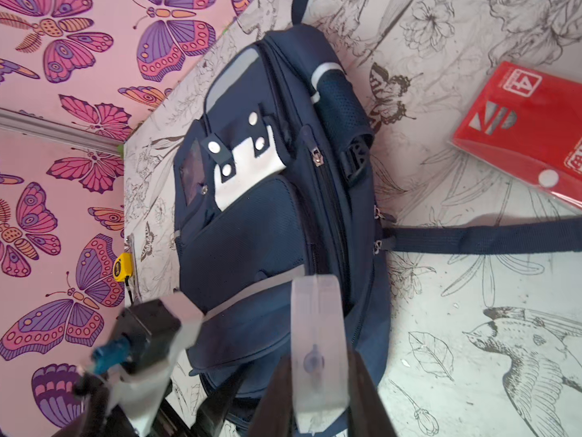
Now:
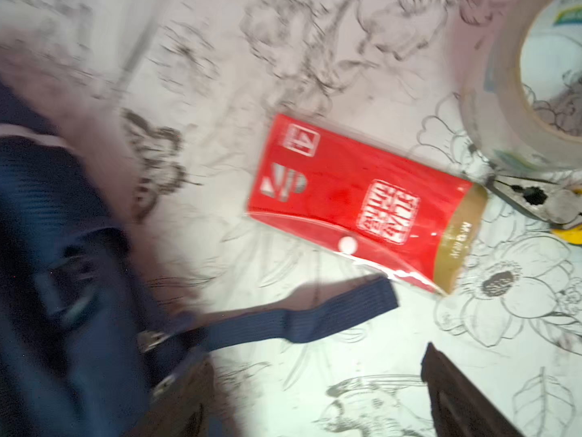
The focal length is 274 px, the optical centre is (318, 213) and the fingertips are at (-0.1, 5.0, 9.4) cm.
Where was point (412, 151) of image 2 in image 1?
out of view
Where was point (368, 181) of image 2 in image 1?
out of view
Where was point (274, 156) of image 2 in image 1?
[490, 96]
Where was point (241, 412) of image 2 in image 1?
[398, 301]
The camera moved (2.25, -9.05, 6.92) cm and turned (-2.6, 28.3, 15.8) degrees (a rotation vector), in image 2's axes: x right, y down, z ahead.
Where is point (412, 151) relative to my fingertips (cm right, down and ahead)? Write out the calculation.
Same point in image 1: out of view, so can't triangulate
Depth ≈ 20.2 cm
Right of the camera ≈ 7.0 cm
Down from the camera ≈ -4.3 cm
From the fingertips = (right, down, depth) − fingertips = (7.0, -4.3, 20.2) − (-0.1, 5.0, 9.4) = (7.1, -9.3, 10.8) cm
Is that point where the fingertips would close? no
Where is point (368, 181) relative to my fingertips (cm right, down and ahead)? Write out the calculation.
Same point in image 1: out of view, so can't triangulate
Depth ≈ 19.9 cm
Right of the camera = (x − centre x) × depth ÷ focal length = (368 − 318) × 19.9 ÷ 274 = 3.6 cm
Down from the camera = (y − centre y) × depth ÷ focal length = (181 − 213) × 19.9 ÷ 274 = -2.3 cm
From the fingertips = (right, down, depth) − fingertips = (3.6, -2.3, 19.9) − (-0.1, 5.0, 9.4) = (3.7, -7.3, 10.5) cm
Is that point where the fingertips would close? no
